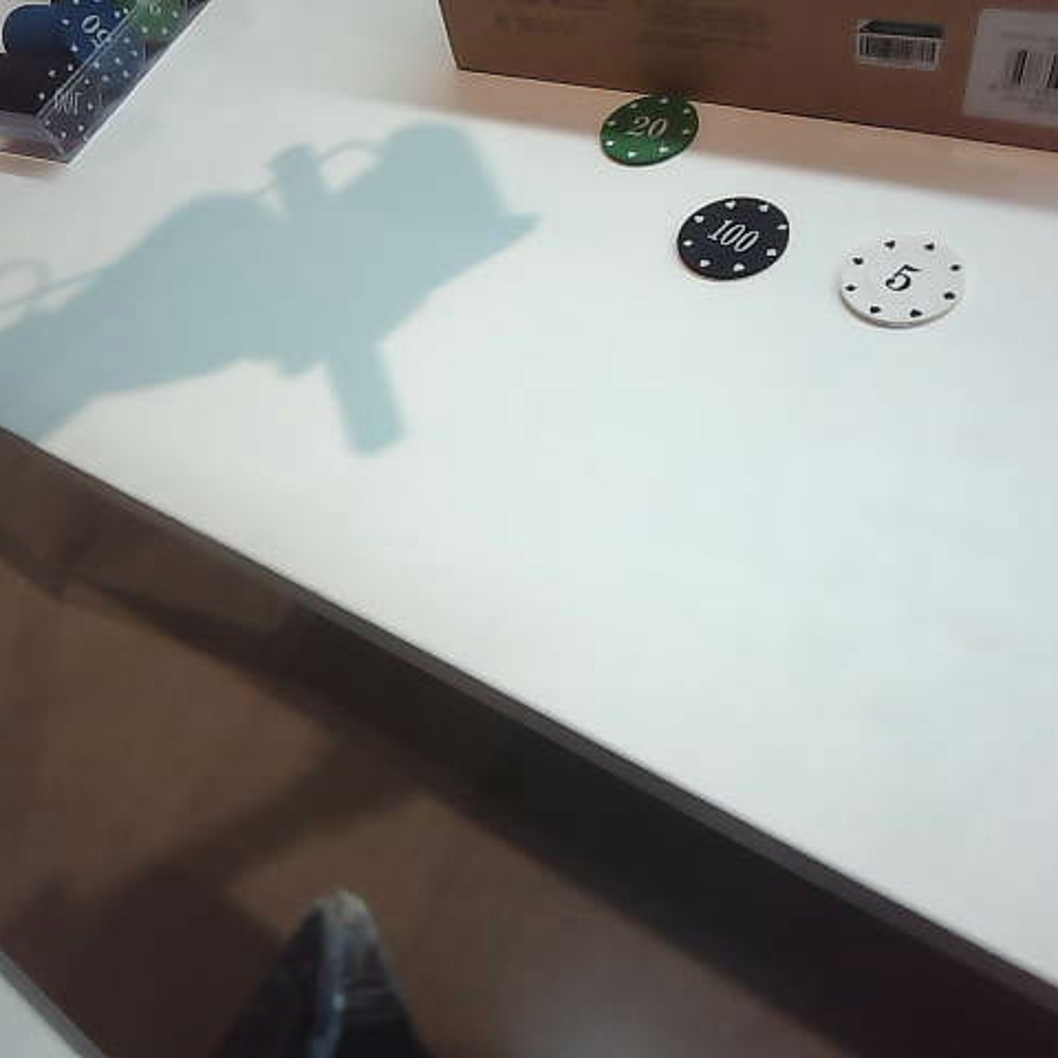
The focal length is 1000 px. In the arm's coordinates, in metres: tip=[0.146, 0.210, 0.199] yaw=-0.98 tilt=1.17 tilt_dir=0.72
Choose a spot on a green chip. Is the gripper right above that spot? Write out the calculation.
Green chip: at (651, 126)
Going straight down, the gripper lands: below the picture
Gap right in the picture ~ 0.045 m
Gap up in the picture ~ 0.340 m
Picture right, in the arm's axes = (cos(yaw), sin(yaw)) = (cos(-0.98), sin(-0.98)) = (0.557, -0.830)
Picture up, in the arm's axes = (-sin(yaw), cos(yaw)) = (0.830, 0.557)
Move = gap right * picture right + gap up * picture up = 0.045 * (0.557, -0.830) + 0.340 * (0.830, 0.557) = (0.307, 0.152) m
Goal = tip + move = (0.146, 0.210) + (0.307, 0.152) = (0.453, 0.362) m
Length of the move = sqrt(0.307**2 + 0.152**2) = 0.343 m
Lined up (within 0.02 m)? 0.343 >= 0.02, so no
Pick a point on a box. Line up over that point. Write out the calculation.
Box: at (1028, 76)
Going straight down, the gripper lands: below the picture
Gap right in the picture ~ 0.164 m
Gap up in the picture ~ 0.289 m
Picture right, in the arm's axes = (cos(yaw), sin(yaw)) = (cos(-0.98), sin(-0.98)) = (0.557, -0.830)
Picture up, in the arm's axes = (-sin(yaw), cos(yaw)) = (0.830, 0.557)
Move = gap right * picture right + gap up * picture up = 0.164 * (0.557, -0.830) + 0.289 * (0.830, 0.557) = (0.331, 0.025) m
Goal = tip + move = (0.146, 0.210) + (0.331, 0.025) = (0.477, 0.235) m
Length of the move = sqrt(0.331**2 + 0.025**2) = 0.332 m
Already lined up (within 0.02 m)? 0.332 >= 0.02, so no
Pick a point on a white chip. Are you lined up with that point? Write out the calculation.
White chip: at (900, 281)
Going straight down, the gripper lands: below the picture
Gap right in the picture ~ 0.115 m
Gap up in the picture ~ 0.235 m
Picture right, in the arm's axes = (cos(yaw), sin(yaw)) = (cos(-0.98), sin(-0.98)) = (0.557, -0.830)
Picture up, in the arm's axes = (-sin(yaw), cos(yaw)) = (0.830, 0.557)
Move = gap right * picture right + gap up * picture up = 0.115 * (0.557, -0.830) + 0.235 * (0.830, 0.557) = (0.259, 0.035) m
Goal = tip + move = (0.146, 0.210) + (0.259, 0.035) = (0.405, 0.245) m
Length of the move = sqrt(0.259**2 + 0.035**2) = 0.261 m
Lined up (within 0.02 m)? 0.261 >= 0.02, so no
